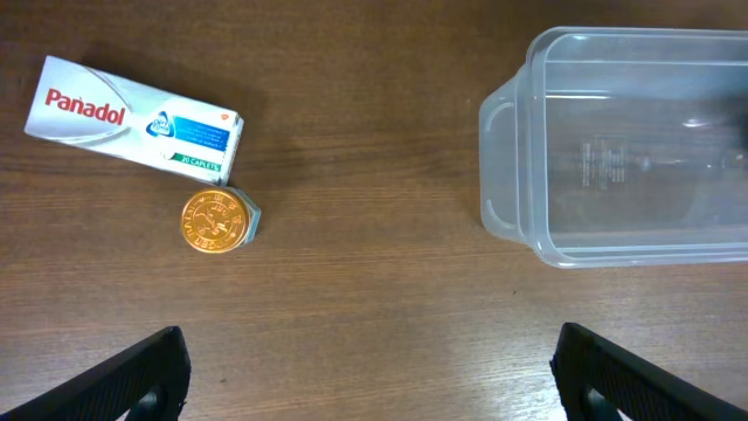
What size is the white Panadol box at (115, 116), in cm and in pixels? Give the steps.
True size ≈ 12.5 cm
Opposite edges: (35, 93), (234, 152)
Apparent size = √((234 - 35)² + (152 - 93)²) = 208 px
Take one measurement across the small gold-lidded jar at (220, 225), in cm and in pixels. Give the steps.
True size ≈ 3.8 cm
Opposite edges: (220, 188), (220, 252)
Apparent size = 252 - 188 = 64 px
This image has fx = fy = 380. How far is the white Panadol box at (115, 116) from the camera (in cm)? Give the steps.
Distance = focal length · true size / apparent size = 380 · 12.5 / 208 = 22.8 cm
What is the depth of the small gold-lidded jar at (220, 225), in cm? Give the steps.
Distance = focal length · true size / apparent size = 380 · 3.8 / 64 = 22.6 cm
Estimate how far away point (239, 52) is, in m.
0.28
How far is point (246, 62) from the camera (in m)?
0.28
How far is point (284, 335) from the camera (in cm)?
28.5
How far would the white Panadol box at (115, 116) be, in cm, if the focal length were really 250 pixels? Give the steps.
Distance = focal length · true size / apparent size = 250 · 12.5 / 208 = 15.0 cm
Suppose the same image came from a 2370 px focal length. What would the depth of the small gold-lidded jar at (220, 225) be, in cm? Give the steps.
Distance = focal length · true size / apparent size = 2370 · 3.8 / 64 = 140.7 cm
